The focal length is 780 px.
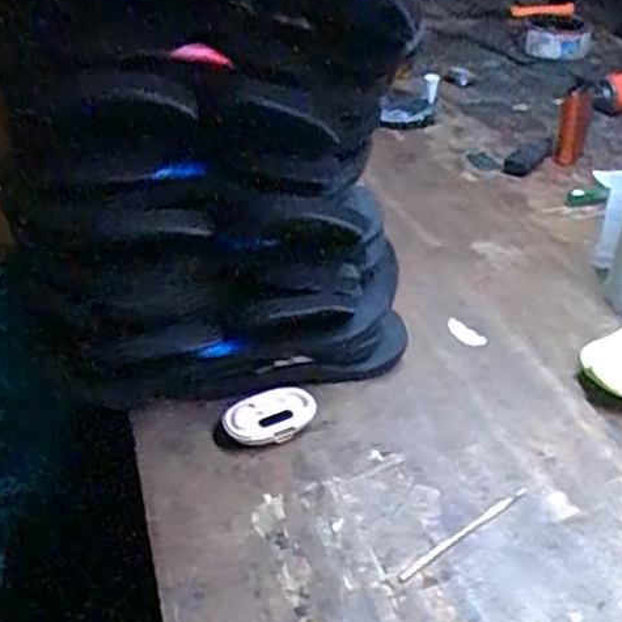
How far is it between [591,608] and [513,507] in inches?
3.05

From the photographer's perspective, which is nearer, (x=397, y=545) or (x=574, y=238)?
(x=397, y=545)

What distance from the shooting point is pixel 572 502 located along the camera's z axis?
1.588ft

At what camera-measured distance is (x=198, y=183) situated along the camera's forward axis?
0.47 metres

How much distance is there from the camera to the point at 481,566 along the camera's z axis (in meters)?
0.45

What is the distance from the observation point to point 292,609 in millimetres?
428

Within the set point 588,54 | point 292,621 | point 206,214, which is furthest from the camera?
point 588,54

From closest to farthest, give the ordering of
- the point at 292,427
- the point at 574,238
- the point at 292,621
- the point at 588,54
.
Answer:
the point at 292,621, the point at 292,427, the point at 574,238, the point at 588,54

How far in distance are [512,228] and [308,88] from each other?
36.6 cm

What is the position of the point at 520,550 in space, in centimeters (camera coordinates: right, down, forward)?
(12.4, 14.2, 45.6)

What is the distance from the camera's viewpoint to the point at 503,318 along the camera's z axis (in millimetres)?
634

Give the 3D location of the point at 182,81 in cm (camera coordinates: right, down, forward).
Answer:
(-7.6, -13.5, 46.6)

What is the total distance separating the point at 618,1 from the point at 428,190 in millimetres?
1385

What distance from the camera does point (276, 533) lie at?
46.8cm

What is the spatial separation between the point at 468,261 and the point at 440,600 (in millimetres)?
352

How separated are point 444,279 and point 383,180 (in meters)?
0.17

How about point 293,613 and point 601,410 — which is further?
point 601,410

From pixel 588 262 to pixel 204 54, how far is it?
433 mm

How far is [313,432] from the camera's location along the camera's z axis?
537mm

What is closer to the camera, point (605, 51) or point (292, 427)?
point (292, 427)

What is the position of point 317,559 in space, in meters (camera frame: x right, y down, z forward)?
(0.004, 0.145, 0.453)

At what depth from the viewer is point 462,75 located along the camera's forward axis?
1.04 metres

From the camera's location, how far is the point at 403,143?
897 millimetres
